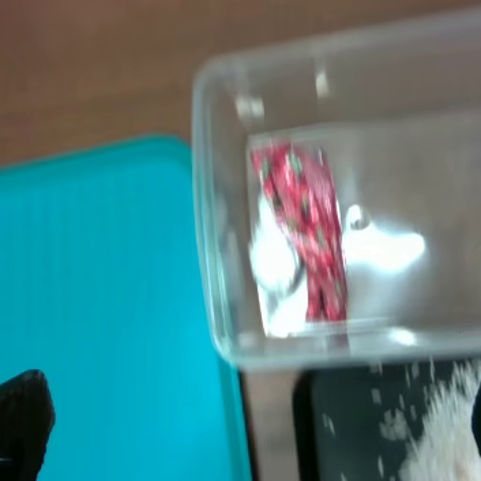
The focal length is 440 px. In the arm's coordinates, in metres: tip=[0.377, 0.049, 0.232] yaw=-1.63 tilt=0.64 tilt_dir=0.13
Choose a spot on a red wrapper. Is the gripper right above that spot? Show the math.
Red wrapper: at (293, 169)
Where the gripper would land: (299, 352)
Error right in the image ≈ -0.006 m
Error up in the image ≈ 0.121 m
Image right, in the arm's axes = (cos(yaw), sin(yaw)) = (cos(-1.63), sin(-1.63)) = (-0.059, -0.998)
Image up, in the arm's axes = (-sin(yaw), cos(yaw)) = (0.998, -0.059)
Move = error right × image right + error up × image up = -0.006 × (-0.059, -0.998) + 0.121 × (0.998, -0.059) = (0.121, -0.001) m
New position = tip + move = (0.377, 0.049) + (0.121, -0.001) = (0.498, 0.048) m
Distance to move = √(0.121² + (-0.001)²) = 0.121 m
Lined up (within 0.02 m)? 0.121 ≥ 0.02, so no
